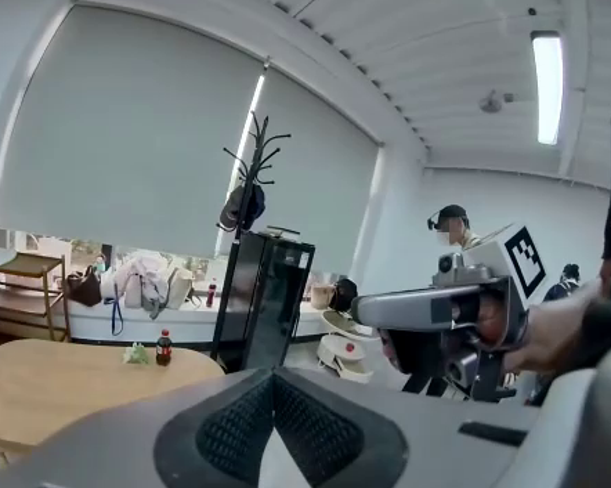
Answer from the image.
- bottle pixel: (162, 349)
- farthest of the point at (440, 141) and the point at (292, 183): the point at (440, 141)
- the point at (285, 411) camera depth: 0.3 ft
